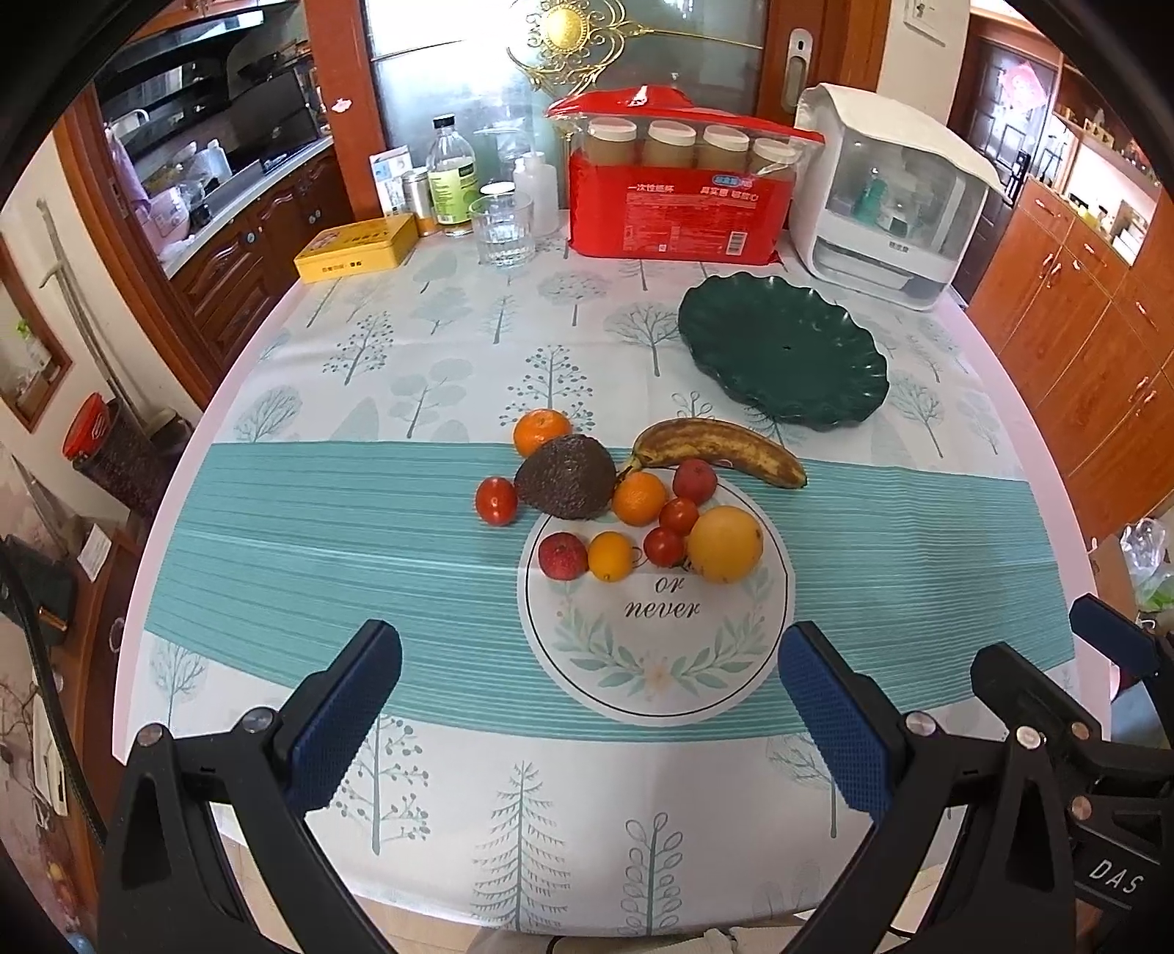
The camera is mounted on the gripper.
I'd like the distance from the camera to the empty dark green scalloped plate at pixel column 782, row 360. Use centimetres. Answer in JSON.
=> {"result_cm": 42.9}
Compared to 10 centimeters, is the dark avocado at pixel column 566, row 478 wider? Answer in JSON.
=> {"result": false}
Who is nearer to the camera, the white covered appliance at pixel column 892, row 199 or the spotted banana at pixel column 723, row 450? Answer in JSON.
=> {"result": "spotted banana"}
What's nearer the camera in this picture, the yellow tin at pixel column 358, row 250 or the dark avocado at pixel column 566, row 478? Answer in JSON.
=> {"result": "dark avocado"}
